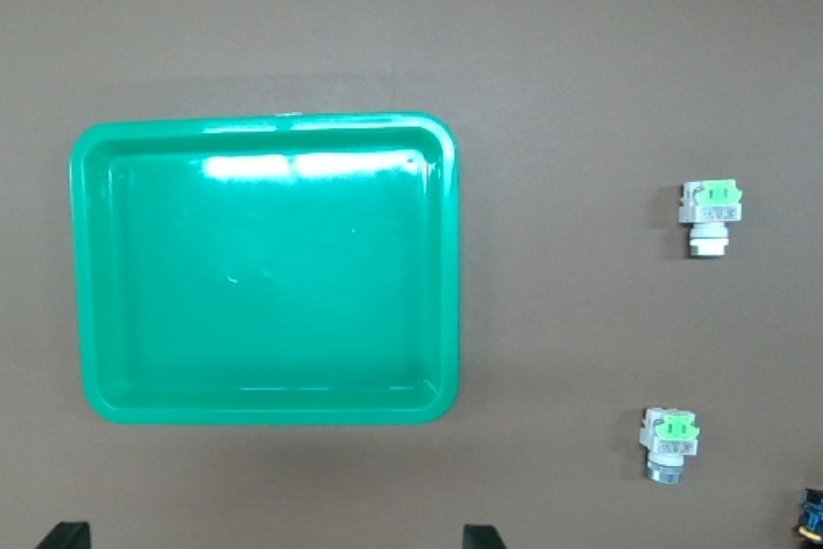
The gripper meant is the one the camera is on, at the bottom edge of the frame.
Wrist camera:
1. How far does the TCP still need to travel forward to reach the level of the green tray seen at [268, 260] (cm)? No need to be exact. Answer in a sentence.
The gripper's remaining advance to be level with the green tray seen at [268, 260] is 41 cm.
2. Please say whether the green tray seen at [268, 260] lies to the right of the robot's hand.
No.
